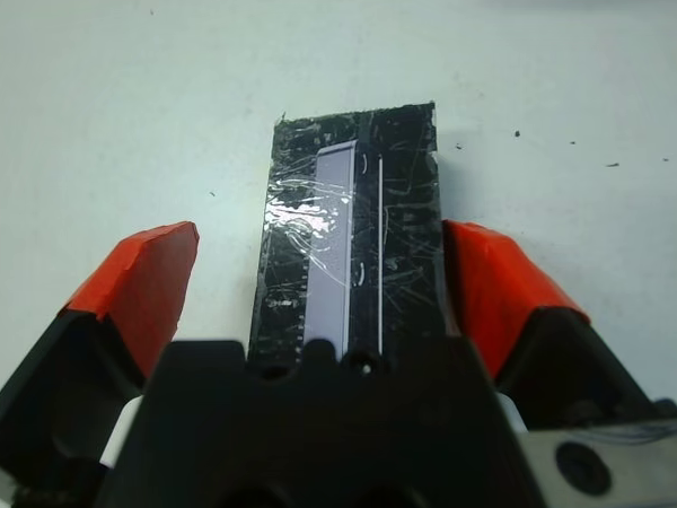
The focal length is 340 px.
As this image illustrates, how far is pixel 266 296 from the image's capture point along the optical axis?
0.105 meters

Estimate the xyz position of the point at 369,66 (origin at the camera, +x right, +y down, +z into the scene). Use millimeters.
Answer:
(16, -98, 182)

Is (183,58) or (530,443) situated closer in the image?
(530,443)

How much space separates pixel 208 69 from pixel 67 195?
12.5 centimetres

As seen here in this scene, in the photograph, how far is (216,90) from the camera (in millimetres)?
208

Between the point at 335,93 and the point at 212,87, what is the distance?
84 millimetres

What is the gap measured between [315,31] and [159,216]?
14.0 cm

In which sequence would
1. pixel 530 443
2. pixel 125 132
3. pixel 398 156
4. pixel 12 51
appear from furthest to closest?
pixel 12 51 > pixel 125 132 > pixel 398 156 > pixel 530 443

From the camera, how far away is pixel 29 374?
57 millimetres

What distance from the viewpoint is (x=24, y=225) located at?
21.7 cm

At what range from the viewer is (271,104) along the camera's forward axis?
0.192 meters

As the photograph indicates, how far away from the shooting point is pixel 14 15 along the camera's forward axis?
34.5cm

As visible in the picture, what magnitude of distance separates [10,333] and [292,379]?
234mm

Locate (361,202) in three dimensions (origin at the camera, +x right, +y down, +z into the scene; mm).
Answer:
(7, -17, 111)

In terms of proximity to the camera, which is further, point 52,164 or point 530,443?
point 52,164

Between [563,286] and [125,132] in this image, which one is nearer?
[563,286]

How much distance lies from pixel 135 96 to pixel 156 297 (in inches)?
7.93

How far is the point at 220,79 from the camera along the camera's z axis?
8.27 inches

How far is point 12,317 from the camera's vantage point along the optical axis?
0.632 ft

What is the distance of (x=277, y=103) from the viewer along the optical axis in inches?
7.51

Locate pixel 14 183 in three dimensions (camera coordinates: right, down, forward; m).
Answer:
(-0.240, -0.053, 0.236)

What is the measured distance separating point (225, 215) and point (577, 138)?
0.524 ft

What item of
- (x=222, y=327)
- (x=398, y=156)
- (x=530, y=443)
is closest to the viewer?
(x=530, y=443)
